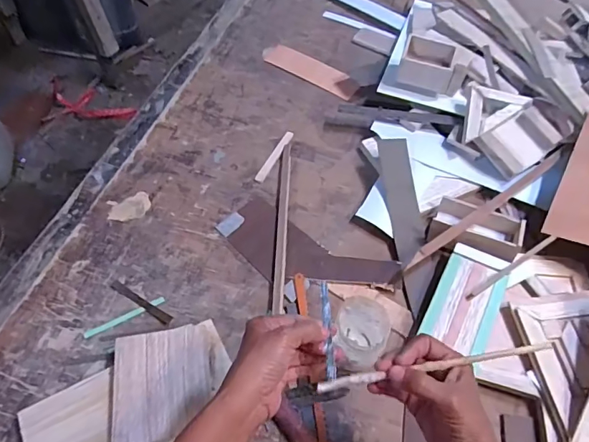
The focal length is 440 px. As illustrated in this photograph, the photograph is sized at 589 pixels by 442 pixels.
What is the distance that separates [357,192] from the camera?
690mm

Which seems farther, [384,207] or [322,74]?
[322,74]

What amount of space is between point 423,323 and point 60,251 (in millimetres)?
511

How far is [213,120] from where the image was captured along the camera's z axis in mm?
771

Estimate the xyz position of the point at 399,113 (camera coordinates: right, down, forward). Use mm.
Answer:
(177, -181, 741)

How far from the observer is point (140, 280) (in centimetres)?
60.9

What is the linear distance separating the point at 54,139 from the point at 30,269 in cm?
132.7

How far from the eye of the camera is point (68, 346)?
557 mm

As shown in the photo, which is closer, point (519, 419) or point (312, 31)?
point (519, 419)

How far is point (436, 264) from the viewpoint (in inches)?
24.74

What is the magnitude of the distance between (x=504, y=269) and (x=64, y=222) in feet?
2.090

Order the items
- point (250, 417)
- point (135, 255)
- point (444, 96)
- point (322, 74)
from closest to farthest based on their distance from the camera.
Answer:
point (250, 417) → point (135, 255) → point (444, 96) → point (322, 74)

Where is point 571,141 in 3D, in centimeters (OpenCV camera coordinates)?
(41.4, -11.8, 65.8)

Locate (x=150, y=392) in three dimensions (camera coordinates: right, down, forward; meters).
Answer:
(-0.163, 0.194, 0.499)

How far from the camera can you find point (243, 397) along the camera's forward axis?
13.46 inches

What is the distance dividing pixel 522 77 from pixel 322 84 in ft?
1.107

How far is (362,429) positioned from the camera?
1.692 feet

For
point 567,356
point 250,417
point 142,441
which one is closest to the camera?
point 250,417

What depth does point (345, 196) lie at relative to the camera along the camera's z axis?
0.688m

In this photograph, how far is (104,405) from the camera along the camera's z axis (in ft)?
1.663

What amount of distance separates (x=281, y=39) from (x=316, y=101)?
0.194 m

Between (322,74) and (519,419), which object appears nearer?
(519,419)

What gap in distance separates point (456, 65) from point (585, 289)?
38.2cm
